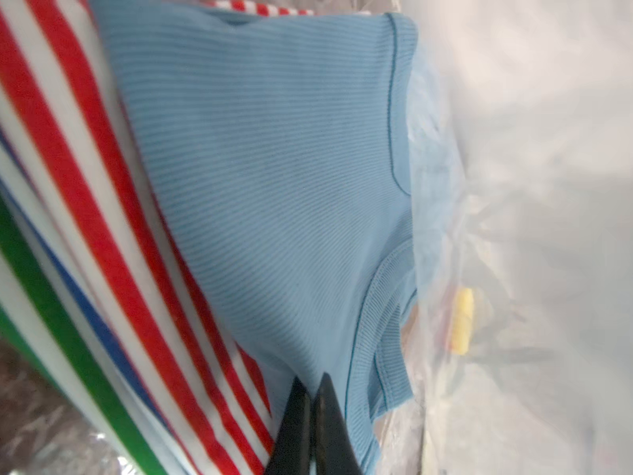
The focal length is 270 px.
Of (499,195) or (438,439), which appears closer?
(438,439)

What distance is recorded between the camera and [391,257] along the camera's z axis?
185 millimetres

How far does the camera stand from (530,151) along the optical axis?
1.869 ft

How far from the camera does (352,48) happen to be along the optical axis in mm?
112

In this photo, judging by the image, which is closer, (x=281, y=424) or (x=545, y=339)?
(x=281, y=424)

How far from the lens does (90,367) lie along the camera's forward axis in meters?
0.07

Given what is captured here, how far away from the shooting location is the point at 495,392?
540 millimetres

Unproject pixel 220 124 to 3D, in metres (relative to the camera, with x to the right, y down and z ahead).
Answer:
(-0.026, -0.029, 0.072)

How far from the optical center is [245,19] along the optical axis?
7.4cm

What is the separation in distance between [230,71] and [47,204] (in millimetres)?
54

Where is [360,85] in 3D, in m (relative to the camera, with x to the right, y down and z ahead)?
(0.020, -0.066, 0.123)

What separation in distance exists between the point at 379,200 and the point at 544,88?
60.3 centimetres

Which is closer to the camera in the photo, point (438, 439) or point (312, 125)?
point (312, 125)

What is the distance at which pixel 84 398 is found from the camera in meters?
0.07

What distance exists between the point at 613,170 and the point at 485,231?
223 millimetres

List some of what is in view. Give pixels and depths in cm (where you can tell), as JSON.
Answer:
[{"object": "striped garment", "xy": [131, 205]}, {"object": "bag", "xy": [508, 164], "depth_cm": 58.9}]

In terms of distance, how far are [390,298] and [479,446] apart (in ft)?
1.90

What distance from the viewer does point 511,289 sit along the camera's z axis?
1.811ft
